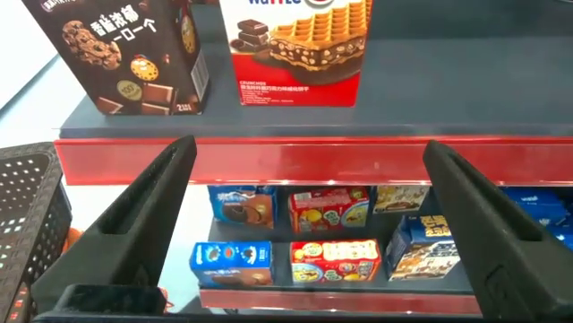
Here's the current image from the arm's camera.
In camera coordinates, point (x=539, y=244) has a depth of 3 inches.
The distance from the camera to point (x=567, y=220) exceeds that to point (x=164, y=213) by 14 inches.
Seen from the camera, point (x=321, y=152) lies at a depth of 9 inches.
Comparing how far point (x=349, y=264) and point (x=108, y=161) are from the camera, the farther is point (x=349, y=264).
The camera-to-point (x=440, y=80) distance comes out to 10 inches.
